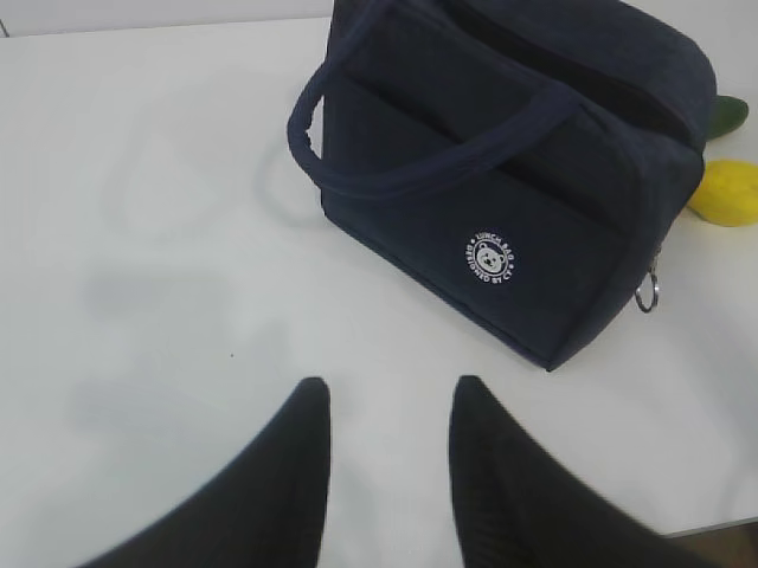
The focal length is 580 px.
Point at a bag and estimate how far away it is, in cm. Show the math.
Pixel: (509, 178)
Opposite edges: (327, 42), (667, 231)
Size in the image = sqrt((667 - 327)**2 + (231 - 42)**2) = 389 px
True size ~ 23.3 cm
Distance = focal length * true size / size in the image = 580 * 23.3 / 389 = 34.7 cm
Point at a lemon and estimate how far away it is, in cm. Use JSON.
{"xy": [728, 193], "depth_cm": 49.8}
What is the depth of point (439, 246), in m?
0.413
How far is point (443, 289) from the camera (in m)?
0.441
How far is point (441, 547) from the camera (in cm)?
34.8
